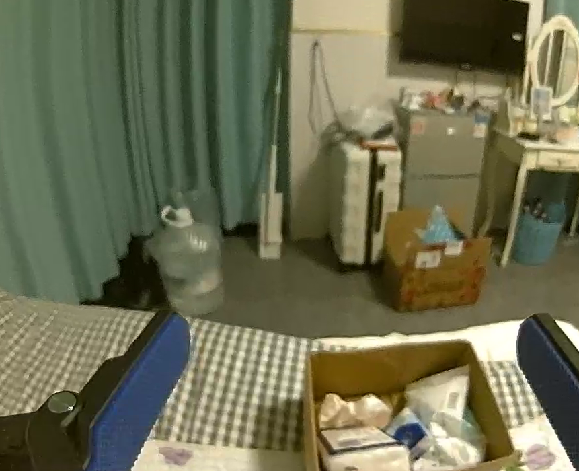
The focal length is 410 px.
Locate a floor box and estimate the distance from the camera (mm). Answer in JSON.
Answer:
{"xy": [434, 266], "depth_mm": 1636}

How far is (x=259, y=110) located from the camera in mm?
2154

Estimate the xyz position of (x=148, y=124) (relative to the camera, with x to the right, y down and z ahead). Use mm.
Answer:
(-794, -588, 2144)

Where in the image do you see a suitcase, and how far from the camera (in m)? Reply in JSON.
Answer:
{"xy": [361, 198], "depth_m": 1.854}

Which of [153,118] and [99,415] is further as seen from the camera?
[153,118]

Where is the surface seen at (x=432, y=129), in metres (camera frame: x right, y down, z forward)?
(0.636, -0.472, 1.733)

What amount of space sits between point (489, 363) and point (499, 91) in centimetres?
188.7

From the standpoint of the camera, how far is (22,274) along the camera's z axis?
4.023ft

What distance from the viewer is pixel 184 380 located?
0.585 m

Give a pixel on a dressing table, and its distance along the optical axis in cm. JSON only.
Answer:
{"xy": [555, 151], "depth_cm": 169.0}

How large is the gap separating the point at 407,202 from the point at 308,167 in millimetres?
606

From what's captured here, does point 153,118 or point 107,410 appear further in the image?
point 153,118

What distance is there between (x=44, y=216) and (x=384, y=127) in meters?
1.481

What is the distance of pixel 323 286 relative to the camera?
1.981 meters

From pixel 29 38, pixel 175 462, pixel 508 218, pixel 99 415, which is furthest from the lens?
pixel 508 218

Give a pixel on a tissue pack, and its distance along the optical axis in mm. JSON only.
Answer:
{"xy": [361, 455], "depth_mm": 375}

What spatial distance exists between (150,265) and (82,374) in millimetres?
1550

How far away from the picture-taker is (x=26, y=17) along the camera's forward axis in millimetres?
1091

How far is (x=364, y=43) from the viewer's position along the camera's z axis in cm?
191.7

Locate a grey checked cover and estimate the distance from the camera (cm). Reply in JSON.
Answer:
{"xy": [17, 353], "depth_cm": 60.9}

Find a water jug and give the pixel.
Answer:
[185,258]

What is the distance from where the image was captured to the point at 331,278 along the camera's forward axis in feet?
6.683

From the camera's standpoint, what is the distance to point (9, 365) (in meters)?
0.579
